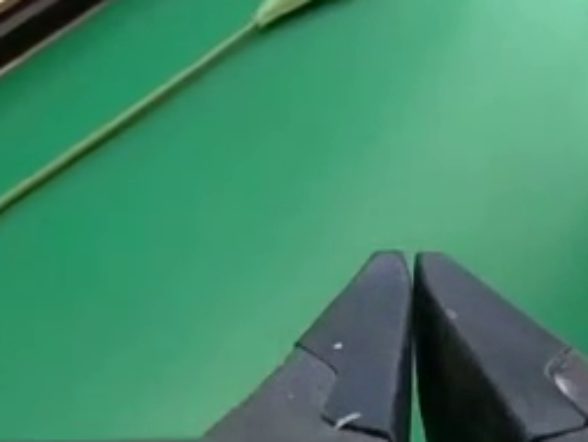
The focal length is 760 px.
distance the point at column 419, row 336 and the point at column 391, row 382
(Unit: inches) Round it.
1 inch.
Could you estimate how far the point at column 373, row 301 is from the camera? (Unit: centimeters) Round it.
9 centimeters.
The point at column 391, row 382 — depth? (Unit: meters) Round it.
0.07 meters.
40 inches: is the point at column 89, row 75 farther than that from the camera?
No.
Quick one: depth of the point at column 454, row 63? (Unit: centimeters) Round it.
43 centimeters.
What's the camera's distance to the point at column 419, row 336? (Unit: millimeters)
92 millimeters.
